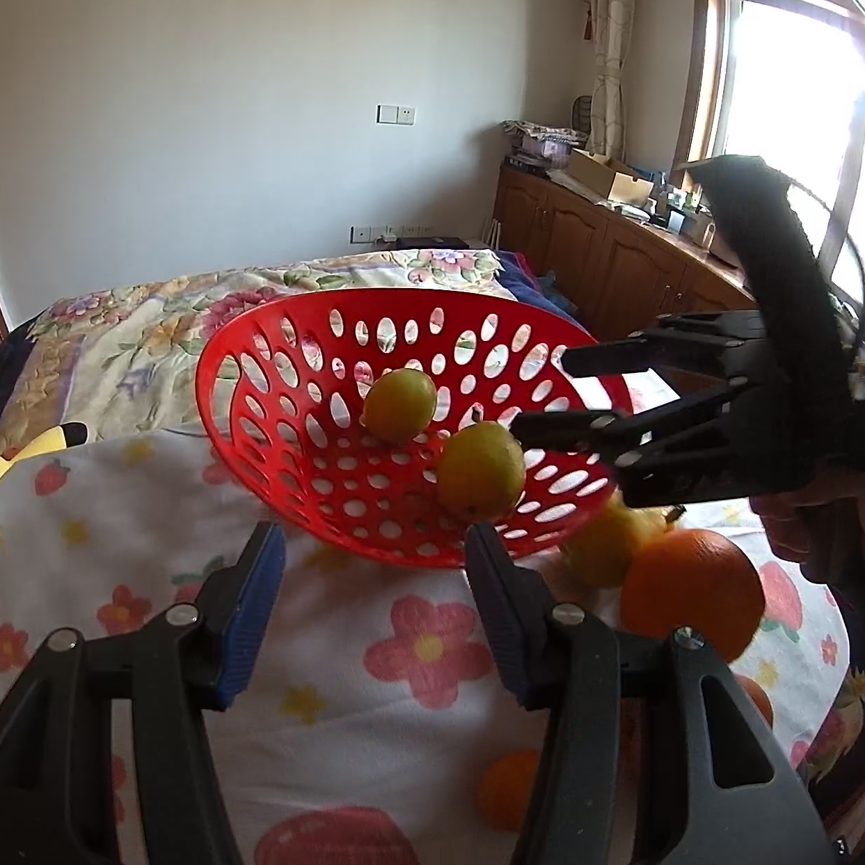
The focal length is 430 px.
Q: Which image half, left or right, should the arm drop a lid in so it is on the other side from the part of the red perforated basket at (269, 405)?
A: Right.
Q: Were the yellow pear at (609, 544) swapped with the round green fruit at (399, 405), would the yellow pear at (609, 544) move toward the left side of the frame?
A: Yes.
Q: If the round green fruit at (399, 405) rolls and bumps the yellow pear at (609, 544), does the yellow pear at (609, 544) get pushed left or right as the camera sees it?
A: Right.
